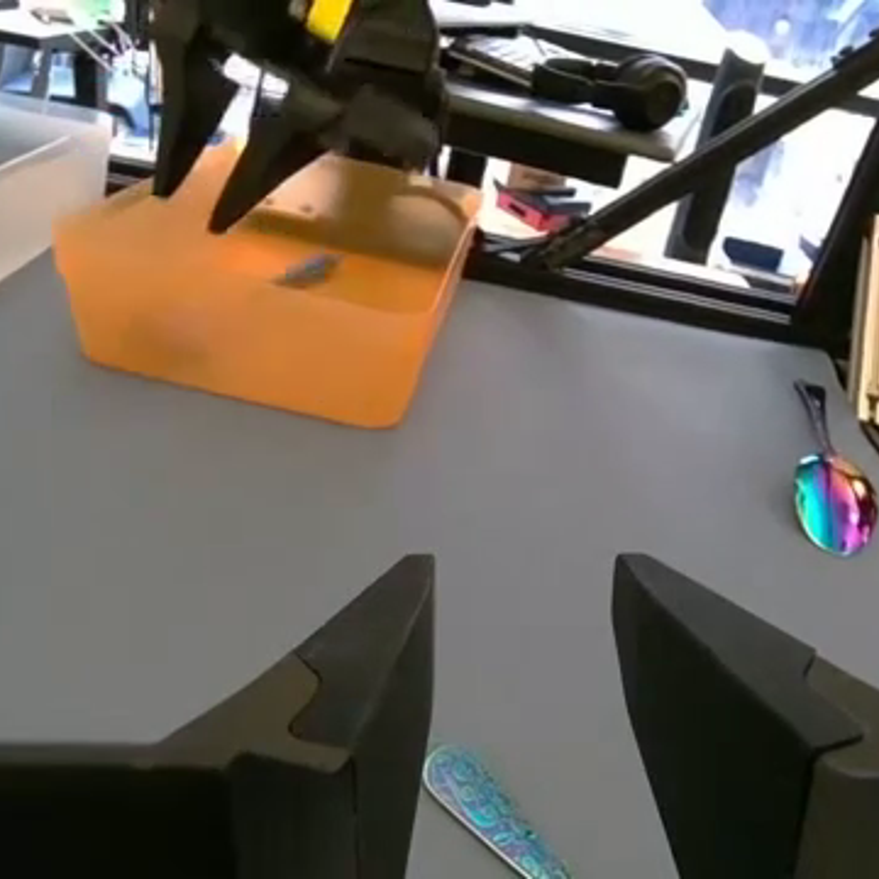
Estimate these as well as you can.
**Question:** Am I, at my fingertips, closer than 40 cm to the orange tray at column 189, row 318?
**Answer:** yes

